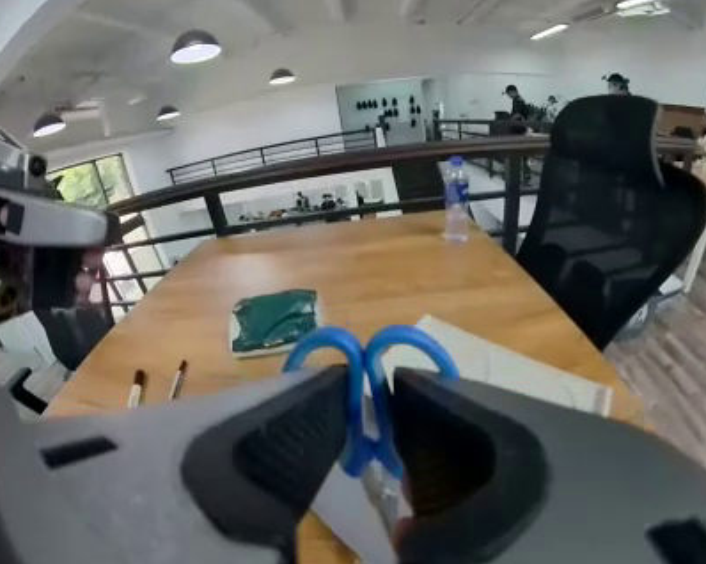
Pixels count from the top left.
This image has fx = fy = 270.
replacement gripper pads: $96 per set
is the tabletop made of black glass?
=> no, it's light brown wood-look
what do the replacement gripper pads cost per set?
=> $96
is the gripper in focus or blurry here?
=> The gripper jaws up close look soft and blurry.
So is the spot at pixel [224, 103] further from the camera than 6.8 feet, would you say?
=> yep
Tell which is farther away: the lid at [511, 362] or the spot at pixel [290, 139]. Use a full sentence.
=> Of the lid at [511, 362] and the spot at pixel [290, 139], the one farther from the camera is the spot at pixel [290, 139].
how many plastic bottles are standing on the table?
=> just one
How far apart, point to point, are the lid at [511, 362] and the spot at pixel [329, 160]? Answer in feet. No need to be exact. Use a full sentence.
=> In the real scene, the lid at [511, 362] and the spot at pixel [329, 160] are separated by 3 feet, point to point.
